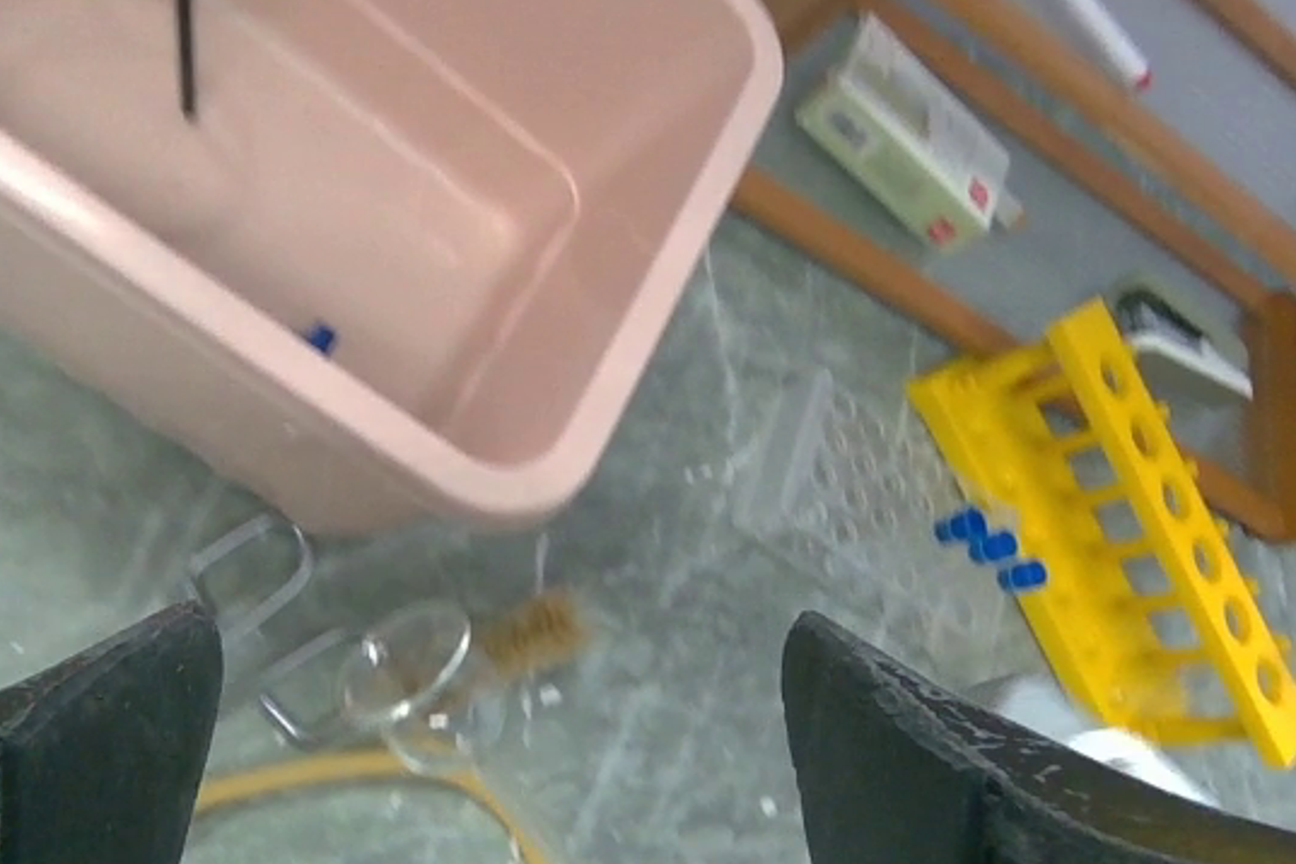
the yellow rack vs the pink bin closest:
pink bin
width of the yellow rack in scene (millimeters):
97
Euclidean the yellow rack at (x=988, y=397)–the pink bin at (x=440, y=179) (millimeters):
307
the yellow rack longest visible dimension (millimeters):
215
